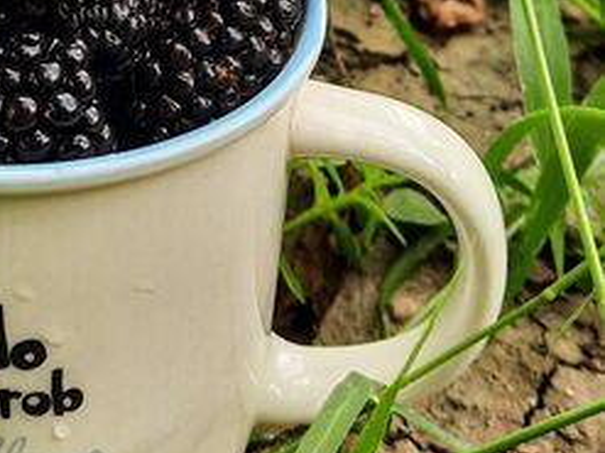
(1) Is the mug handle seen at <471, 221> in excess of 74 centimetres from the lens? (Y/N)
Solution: N
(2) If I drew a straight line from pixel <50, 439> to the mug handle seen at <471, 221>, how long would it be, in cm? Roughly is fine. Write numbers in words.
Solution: seven centimetres
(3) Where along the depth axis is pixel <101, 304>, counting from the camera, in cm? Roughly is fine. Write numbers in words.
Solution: thirty-two centimetres
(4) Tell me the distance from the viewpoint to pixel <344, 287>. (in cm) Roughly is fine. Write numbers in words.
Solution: forty-three centimetres
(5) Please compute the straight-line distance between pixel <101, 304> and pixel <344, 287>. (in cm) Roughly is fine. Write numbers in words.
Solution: eleven centimetres
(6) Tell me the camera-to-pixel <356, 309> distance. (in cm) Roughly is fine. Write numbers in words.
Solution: forty-two centimetres
